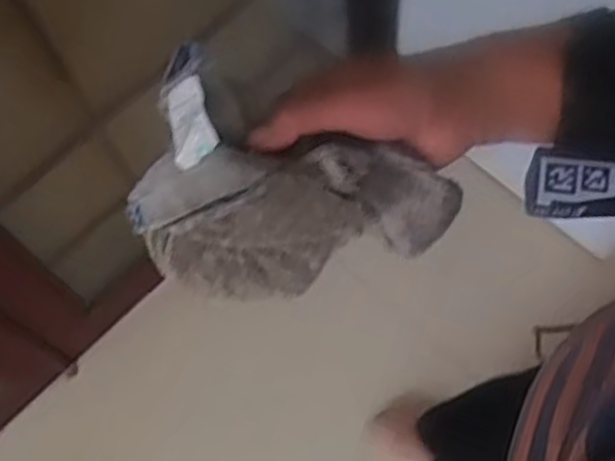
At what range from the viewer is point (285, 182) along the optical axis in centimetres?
37.9

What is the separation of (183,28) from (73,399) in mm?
786

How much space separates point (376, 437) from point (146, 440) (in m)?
0.430

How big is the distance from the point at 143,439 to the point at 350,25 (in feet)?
2.914

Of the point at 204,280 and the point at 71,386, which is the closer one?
the point at 204,280

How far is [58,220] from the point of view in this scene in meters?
1.261

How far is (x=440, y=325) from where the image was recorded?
1.321 meters

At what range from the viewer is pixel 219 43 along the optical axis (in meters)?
1.608

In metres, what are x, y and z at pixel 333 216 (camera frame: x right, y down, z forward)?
(0.014, -0.007, 0.387)

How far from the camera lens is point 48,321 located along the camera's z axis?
127.0 centimetres

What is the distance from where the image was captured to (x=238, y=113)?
40.2 cm

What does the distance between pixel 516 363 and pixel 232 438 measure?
537mm

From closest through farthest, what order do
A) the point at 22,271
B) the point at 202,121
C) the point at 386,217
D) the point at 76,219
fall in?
the point at 202,121
the point at 386,217
the point at 22,271
the point at 76,219

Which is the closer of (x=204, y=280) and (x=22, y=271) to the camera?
(x=204, y=280)

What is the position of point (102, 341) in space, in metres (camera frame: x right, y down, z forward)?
(-0.380, 0.205, 1.396)

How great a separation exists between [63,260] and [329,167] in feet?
3.357

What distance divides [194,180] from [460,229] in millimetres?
898

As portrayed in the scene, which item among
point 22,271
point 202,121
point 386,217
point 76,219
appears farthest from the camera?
point 76,219

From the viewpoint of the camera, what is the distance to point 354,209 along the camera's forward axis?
389 millimetres

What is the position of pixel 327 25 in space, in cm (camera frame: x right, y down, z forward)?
(4.1, -41.4, 152.6)

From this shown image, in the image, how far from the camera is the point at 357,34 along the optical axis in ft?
5.010

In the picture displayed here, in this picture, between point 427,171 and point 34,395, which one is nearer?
point 427,171

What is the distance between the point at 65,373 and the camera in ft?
4.580
